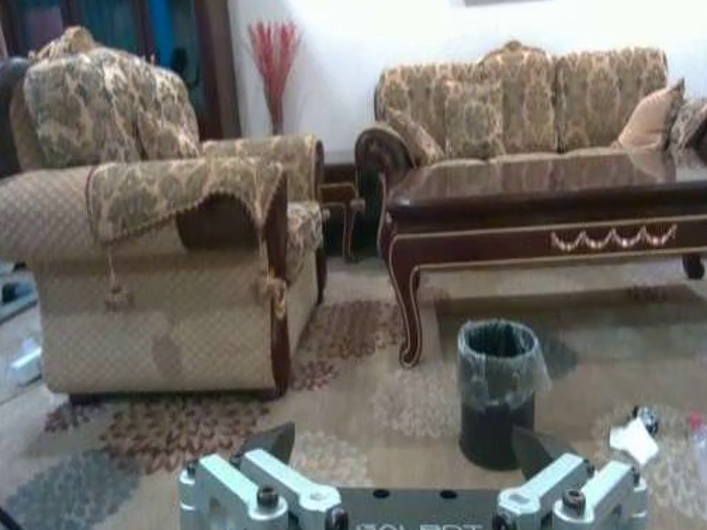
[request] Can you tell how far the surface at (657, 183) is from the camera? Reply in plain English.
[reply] Along the camera's viewing axis, the surface at (657, 183) is 1.54 m out.
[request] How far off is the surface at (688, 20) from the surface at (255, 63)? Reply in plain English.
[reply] A straight line from the surface at (255, 63) to the surface at (688, 20) would be 3.24 m long.
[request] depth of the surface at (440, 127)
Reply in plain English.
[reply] The camera sees the surface at (440, 127) at a depth of 3.18 m.
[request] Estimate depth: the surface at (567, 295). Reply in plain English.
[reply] The distance between the lens and the surface at (567, 295) is 2.22 m.
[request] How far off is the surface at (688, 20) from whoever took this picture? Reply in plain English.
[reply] The surface at (688, 20) lies at roughly 3.19 m from the camera.
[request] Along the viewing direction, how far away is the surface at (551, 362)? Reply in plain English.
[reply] The camera depth at the surface at (551, 362) is 1.70 m.
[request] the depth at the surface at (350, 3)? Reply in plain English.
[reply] The camera depth at the surface at (350, 3) is 3.46 m.
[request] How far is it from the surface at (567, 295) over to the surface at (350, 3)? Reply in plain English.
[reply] Measured point to point, the surface at (567, 295) and the surface at (350, 3) are 2.29 m apart.
